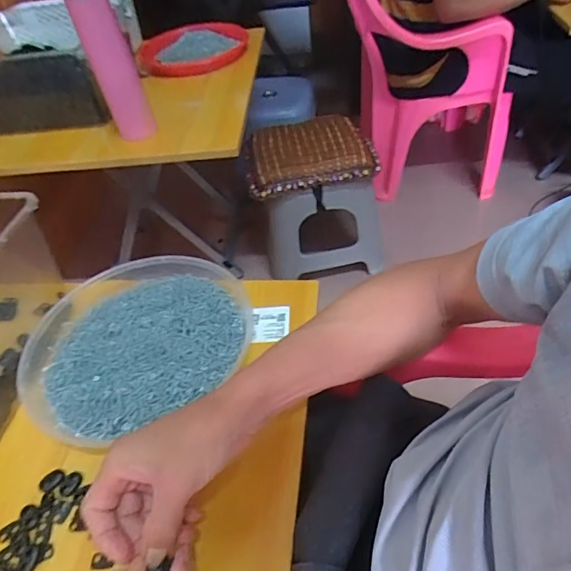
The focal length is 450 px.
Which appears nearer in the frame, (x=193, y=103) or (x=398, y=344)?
(x=398, y=344)

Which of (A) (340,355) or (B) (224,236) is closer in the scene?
(A) (340,355)

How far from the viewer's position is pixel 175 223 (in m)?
1.19

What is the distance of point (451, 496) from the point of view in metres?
0.29

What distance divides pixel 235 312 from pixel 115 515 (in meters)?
0.23

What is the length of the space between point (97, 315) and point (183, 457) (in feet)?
0.90

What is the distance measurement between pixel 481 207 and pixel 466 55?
485 millimetres

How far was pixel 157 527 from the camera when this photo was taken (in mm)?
301

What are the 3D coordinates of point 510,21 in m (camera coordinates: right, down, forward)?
(0.538, -0.630, 1.056)

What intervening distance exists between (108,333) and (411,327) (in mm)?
324

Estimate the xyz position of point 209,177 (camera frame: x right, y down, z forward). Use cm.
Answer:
(-21.2, -30.4, 128.7)

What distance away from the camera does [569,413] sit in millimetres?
234

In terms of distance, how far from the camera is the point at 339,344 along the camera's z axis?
0.38m

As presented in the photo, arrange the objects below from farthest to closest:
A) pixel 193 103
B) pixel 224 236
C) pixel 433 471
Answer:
pixel 224 236
pixel 193 103
pixel 433 471

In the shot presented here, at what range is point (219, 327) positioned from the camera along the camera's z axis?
19.28 inches

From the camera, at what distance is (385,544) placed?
11.85 inches

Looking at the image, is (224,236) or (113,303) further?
(224,236)

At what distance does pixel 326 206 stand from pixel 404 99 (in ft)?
1.48

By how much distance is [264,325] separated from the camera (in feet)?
1.67

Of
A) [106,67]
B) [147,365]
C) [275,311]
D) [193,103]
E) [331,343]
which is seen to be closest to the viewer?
[331,343]

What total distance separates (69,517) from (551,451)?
1.223 feet

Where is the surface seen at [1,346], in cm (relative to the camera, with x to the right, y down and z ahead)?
(-32.3, 7.0, 53.4)

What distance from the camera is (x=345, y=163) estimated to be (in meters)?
1.03
